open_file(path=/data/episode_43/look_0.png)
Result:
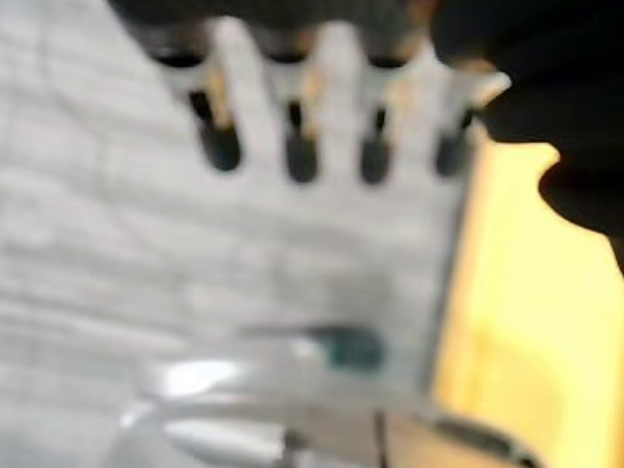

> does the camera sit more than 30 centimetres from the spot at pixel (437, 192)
yes
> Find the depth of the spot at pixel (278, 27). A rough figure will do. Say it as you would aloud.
ten centimetres
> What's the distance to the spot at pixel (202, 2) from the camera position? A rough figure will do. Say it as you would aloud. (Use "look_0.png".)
nine centimetres
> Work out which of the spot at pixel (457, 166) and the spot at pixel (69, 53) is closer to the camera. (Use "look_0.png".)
the spot at pixel (457, 166)
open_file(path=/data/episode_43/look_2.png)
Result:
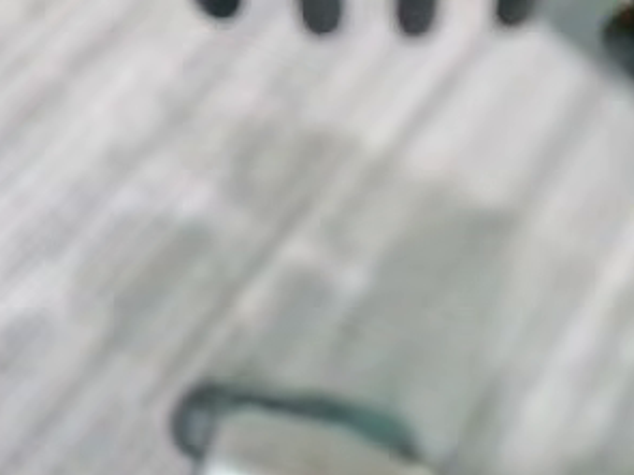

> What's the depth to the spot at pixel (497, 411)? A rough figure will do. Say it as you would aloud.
fifty-three centimetres
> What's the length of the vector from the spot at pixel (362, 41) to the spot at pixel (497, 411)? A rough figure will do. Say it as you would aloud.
thirty-two centimetres
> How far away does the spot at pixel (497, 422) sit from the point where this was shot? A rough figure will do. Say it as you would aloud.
fifty-three centimetres
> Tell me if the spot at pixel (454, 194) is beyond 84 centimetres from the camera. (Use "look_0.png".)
no
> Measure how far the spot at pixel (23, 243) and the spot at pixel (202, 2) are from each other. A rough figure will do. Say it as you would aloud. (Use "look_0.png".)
fifty-two centimetres
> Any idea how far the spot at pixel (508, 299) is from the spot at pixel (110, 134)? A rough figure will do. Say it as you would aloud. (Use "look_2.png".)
thirty-five centimetres
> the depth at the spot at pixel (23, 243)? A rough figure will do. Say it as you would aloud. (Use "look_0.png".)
fifty-three centimetres
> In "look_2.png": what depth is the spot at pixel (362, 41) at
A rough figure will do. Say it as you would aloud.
fifty-four centimetres
